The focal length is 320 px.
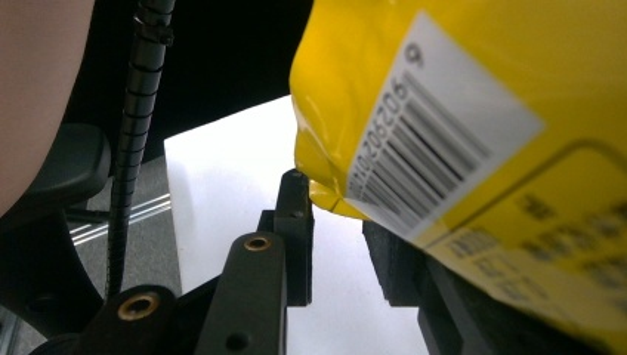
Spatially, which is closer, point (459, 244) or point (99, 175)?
point (459, 244)

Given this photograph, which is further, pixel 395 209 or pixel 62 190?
pixel 62 190

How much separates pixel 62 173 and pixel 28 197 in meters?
0.023

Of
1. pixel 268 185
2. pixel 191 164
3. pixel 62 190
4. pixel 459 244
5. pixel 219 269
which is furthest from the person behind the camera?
pixel 191 164

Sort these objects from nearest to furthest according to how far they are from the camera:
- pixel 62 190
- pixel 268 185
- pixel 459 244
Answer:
pixel 459 244 < pixel 62 190 < pixel 268 185

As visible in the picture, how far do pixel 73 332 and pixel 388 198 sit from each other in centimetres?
39.2

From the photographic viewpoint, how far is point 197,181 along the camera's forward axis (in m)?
0.317

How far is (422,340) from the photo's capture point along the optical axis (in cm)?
19.4

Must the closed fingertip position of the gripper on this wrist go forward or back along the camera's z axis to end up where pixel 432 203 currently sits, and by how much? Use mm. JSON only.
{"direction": "back", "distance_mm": 51}

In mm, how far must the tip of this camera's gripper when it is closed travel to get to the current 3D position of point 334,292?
133

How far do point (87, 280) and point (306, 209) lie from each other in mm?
341

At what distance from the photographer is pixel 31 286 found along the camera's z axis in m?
0.279

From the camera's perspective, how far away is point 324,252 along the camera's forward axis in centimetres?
24.5

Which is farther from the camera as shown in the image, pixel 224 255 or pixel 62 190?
pixel 224 255

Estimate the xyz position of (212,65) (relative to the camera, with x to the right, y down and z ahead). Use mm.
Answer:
(-266, -294, 846)

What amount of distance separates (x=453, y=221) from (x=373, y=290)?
167 millimetres

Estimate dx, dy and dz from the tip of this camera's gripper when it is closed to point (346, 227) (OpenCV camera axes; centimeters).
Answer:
(1.8, 3.3, 14.4)

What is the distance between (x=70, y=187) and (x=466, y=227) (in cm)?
24.1

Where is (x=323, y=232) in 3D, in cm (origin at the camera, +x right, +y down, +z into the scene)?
(0.8, 4.4, 25.6)

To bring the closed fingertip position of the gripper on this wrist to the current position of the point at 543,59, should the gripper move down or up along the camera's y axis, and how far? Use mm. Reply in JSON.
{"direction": "up", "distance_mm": 22}

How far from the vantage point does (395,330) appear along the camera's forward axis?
200 millimetres

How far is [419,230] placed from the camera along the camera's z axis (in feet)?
0.208

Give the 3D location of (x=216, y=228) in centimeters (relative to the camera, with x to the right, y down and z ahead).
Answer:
(-8.2, 4.4, 27.5)

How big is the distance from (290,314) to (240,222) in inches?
3.61

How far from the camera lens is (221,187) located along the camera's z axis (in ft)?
1.004

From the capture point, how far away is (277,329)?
5.3cm

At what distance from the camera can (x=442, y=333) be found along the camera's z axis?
72 millimetres
